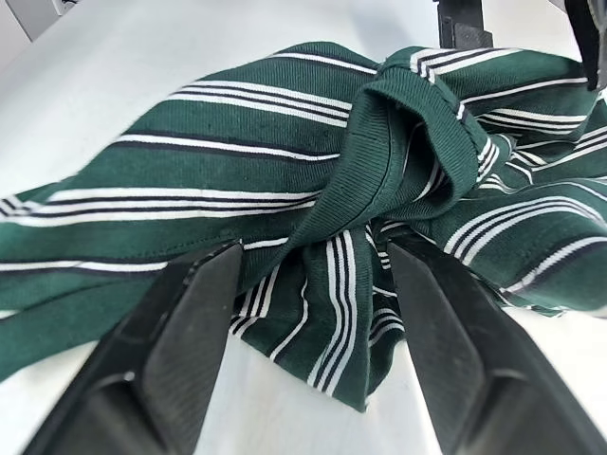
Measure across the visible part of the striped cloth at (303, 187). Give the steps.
Physical size ≈ 12.9 cm
Opposite edges: (303, 45), (303, 380)
Size in pixels = 380 - 45 = 335 px
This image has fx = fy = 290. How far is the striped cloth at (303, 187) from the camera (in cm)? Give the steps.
Depth = focal length × physical size / size in pixels = 290 × 12.9 / 335 = 11.2 cm
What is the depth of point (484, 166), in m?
0.104
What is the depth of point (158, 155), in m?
0.099
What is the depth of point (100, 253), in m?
0.095
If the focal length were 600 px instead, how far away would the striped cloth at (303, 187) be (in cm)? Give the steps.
Depth = focal length × physical size / size in pixels = 600 × 12.9 / 335 = 23.1 cm
